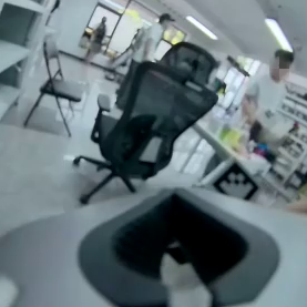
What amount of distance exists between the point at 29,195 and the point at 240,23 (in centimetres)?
451.7

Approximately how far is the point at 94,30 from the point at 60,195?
4219mm

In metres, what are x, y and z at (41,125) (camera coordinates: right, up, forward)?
(-1.055, 0.209, 1.433)

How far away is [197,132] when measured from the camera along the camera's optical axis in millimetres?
1085

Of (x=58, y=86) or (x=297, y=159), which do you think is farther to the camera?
(x=297, y=159)

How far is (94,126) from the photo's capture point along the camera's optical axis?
1028 mm

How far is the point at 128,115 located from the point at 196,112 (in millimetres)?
368

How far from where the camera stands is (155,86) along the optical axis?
0.699 metres

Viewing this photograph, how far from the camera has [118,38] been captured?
3870 millimetres

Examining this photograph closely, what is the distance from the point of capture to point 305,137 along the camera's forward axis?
2743mm

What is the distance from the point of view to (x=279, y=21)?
1824 millimetres

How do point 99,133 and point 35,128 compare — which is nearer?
point 99,133

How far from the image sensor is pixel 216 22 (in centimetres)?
305.9

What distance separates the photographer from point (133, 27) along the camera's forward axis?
3.778 meters

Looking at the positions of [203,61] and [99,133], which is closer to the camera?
[203,61]

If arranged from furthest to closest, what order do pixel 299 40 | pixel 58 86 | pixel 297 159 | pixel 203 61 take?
pixel 297 159
pixel 299 40
pixel 58 86
pixel 203 61

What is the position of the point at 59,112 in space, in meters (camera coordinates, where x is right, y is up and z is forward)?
(-1.066, 0.412, 1.734)

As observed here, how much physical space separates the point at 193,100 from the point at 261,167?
674 mm

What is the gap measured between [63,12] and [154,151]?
15.513ft

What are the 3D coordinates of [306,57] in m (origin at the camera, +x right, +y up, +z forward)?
(3.334, 1.881, 2.331)

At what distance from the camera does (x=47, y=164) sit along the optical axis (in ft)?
3.832

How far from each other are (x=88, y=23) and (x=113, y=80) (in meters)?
1.839

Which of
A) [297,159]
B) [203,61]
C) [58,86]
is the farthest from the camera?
[297,159]
